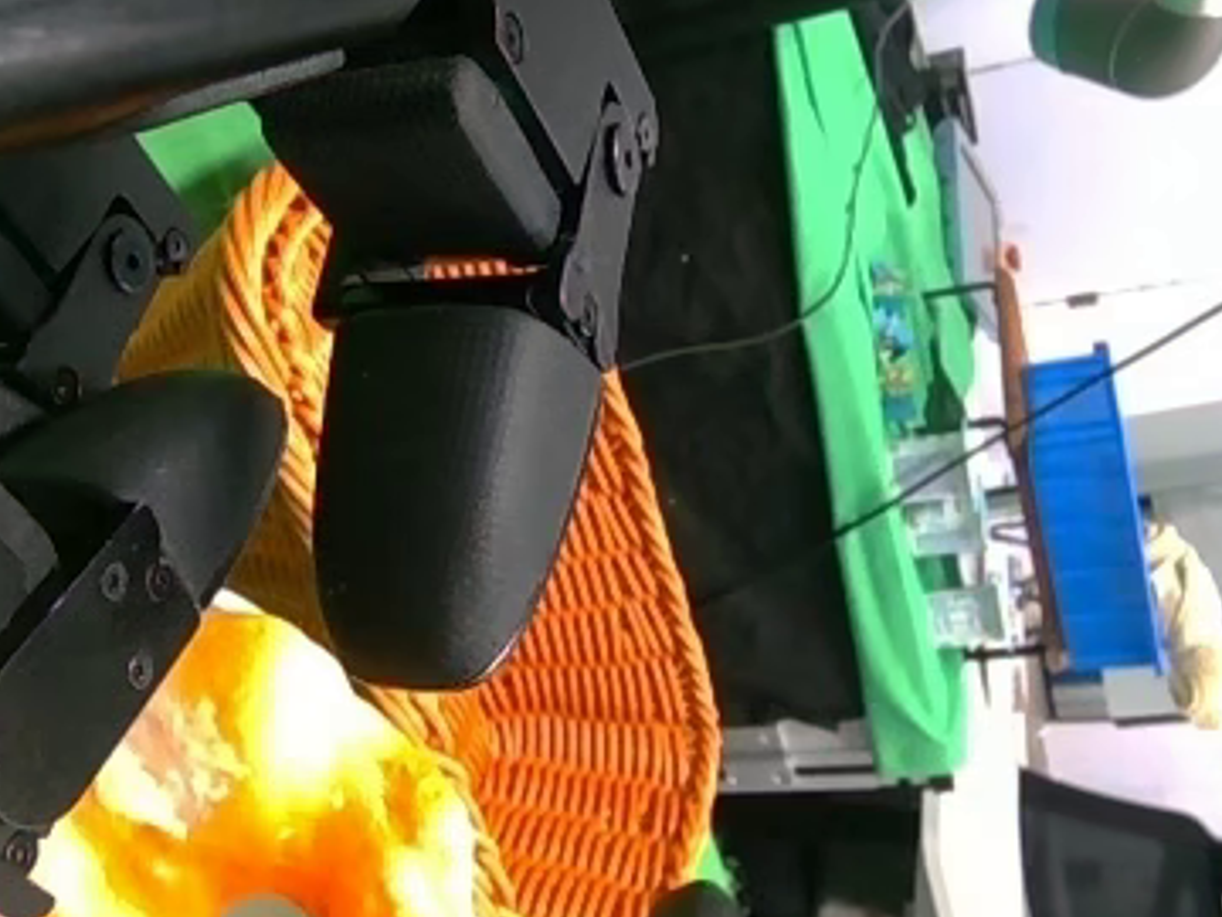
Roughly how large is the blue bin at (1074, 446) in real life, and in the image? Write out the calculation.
Physical size ≈ 26.1 cm
Edge pixels: (1062, 361), (1116, 669)
Apparent size = √((1116 - 1062)² + (669 - 361)²) = 313 px
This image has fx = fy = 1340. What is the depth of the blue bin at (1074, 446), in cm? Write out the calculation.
Depth = focal length × physical size / apparent size = 1340 × 26.1 / 313 = 111.7 cm
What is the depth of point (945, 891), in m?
1.20
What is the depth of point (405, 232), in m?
0.12
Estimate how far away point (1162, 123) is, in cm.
194.7
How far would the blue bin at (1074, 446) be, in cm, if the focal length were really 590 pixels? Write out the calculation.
Depth = focal length × physical size / apparent size = 590 × 26.1 / 313 = 49.2 cm
